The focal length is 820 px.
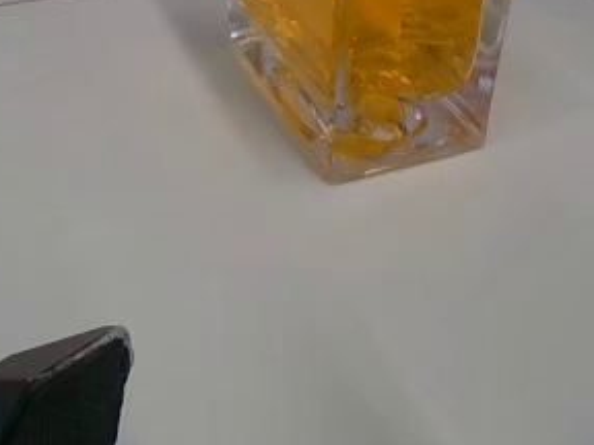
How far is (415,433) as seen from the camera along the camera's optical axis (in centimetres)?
16.4

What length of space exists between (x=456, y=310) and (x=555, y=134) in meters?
0.083

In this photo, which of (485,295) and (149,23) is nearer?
(485,295)

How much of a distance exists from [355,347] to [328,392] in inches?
0.55

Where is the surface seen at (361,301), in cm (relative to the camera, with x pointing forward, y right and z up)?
(19.4, 1.5, -1.9)

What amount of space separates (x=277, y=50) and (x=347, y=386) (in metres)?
0.113

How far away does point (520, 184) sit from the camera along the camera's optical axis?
228mm

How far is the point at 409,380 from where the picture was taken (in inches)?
6.89

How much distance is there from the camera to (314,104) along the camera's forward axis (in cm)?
23.0

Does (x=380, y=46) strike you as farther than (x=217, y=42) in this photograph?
No

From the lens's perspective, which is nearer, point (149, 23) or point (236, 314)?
point (236, 314)

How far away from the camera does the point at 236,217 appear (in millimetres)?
218

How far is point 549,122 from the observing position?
0.251 m

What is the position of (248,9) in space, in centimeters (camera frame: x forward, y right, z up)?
(25.8, -1.5, 6.6)

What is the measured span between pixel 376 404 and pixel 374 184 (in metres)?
0.076

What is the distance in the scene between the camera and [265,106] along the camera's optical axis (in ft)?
0.851

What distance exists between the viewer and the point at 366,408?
0.555 ft

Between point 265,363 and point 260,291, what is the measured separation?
0.022 metres

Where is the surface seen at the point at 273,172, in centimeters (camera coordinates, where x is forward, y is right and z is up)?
(23.4, -0.7, 1.4)

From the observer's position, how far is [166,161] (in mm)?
238

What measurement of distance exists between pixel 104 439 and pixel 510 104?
0.199m
